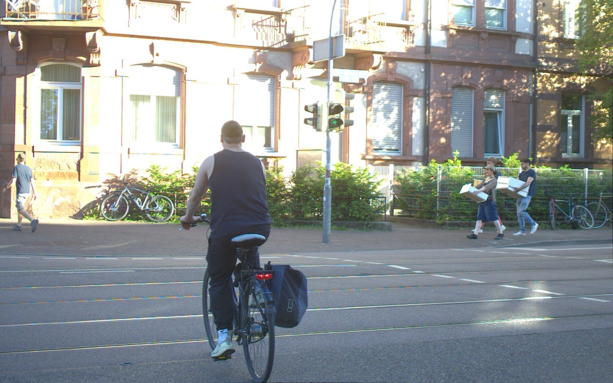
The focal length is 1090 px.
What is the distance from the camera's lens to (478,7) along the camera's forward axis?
3181cm

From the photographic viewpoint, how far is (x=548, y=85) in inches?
1299

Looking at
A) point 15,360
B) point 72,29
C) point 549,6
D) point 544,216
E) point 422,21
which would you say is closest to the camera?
point 15,360

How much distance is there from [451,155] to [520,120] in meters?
2.74

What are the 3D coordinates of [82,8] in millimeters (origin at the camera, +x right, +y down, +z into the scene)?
(-5362, -4297, 26416)

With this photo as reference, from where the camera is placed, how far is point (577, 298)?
13.2m

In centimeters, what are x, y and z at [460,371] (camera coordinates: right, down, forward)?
(114, 134, 802)

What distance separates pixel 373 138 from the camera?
30.0 m

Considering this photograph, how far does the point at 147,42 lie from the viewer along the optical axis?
26.7 m

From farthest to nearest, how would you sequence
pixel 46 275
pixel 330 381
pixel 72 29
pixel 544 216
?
pixel 544 216
pixel 72 29
pixel 46 275
pixel 330 381

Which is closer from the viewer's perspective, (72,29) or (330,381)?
(330,381)

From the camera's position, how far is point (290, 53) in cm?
2876

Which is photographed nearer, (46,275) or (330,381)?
(330,381)

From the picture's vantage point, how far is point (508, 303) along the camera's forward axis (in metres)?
12.6

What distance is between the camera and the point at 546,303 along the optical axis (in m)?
12.6

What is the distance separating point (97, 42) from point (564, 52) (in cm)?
1495

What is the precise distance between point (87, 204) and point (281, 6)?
7.34 meters

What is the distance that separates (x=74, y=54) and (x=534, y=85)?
13.9 meters

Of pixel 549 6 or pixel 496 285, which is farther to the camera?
pixel 549 6

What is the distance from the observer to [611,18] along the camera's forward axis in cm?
3166

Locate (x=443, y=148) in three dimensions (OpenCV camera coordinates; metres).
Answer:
(3.94, -1.10, 31.04)

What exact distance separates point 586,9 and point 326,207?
520 inches

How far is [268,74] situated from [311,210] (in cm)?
473
